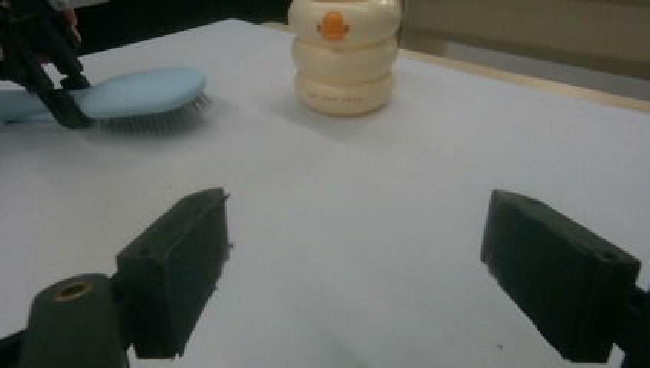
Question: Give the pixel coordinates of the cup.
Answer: (345,52)

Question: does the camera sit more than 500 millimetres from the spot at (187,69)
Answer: No

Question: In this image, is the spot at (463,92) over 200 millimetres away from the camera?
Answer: Yes

